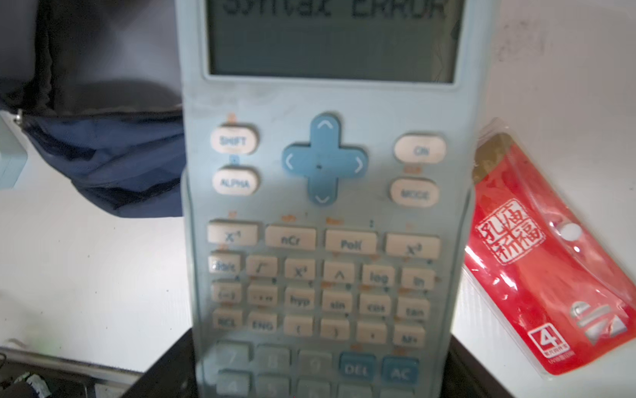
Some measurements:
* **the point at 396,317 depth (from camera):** 66 mm.
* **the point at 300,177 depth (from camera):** 60 mm.
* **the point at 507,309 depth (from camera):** 202 mm.
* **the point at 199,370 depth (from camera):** 74 mm.
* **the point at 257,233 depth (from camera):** 64 mm.
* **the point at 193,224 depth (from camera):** 65 mm.
